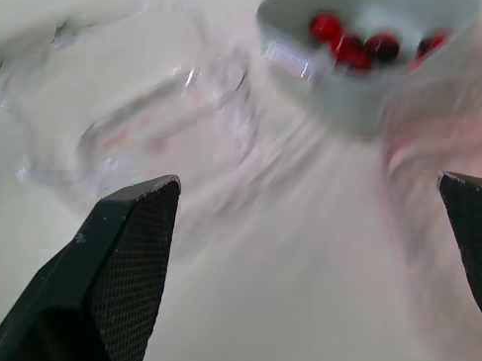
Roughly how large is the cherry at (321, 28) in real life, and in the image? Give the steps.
Real size ≈ 2.7 cm
Edges: (312, 36), (336, 18)
Size in the image = sqrt((336 - 312)^2 + (36 - 18)^2) = 30 px
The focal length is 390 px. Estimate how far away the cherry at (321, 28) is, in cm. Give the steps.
Distance from the camera = focal length * real size / size in the image = 390 * 2.7 / 30 = 35.1 cm
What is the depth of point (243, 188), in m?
0.280
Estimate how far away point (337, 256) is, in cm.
23.9
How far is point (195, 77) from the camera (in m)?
0.360
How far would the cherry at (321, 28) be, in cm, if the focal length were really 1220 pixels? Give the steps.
Distance from the camera = focal length * real size / size in the image = 1220 * 2.7 / 30 = 109.8 cm
